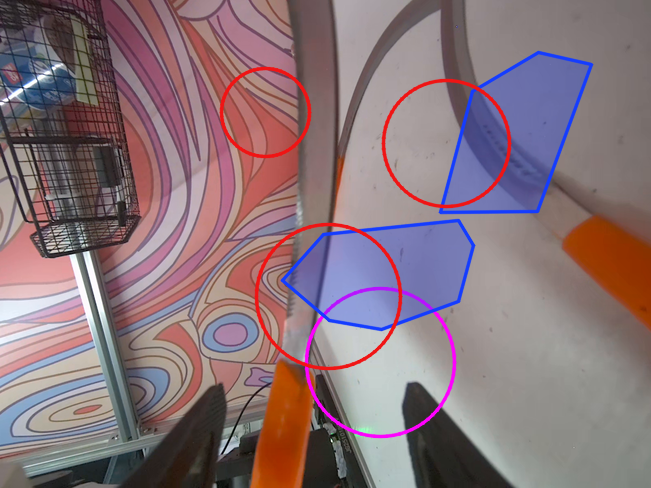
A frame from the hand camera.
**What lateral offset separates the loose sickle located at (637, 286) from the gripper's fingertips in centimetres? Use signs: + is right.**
9.6

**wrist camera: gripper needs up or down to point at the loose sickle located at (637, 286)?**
up

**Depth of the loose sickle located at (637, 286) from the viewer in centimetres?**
8.3

